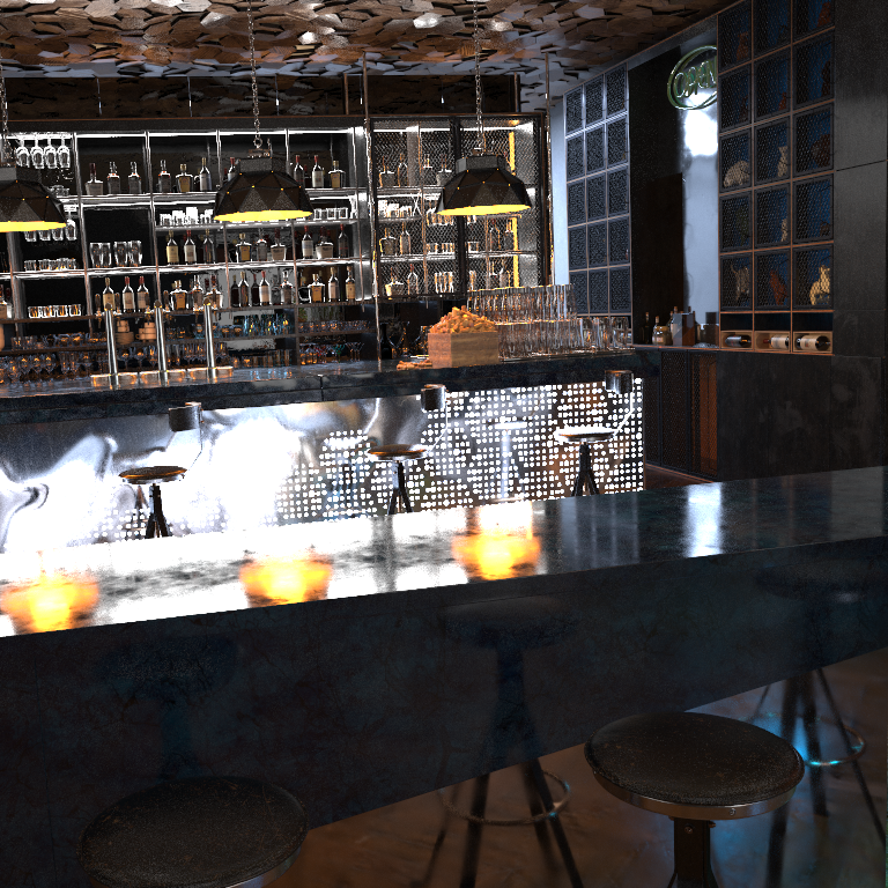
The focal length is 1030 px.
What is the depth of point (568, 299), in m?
6.045
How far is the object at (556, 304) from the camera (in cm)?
607.5
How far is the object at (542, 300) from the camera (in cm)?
618.6
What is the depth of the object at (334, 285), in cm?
878.7
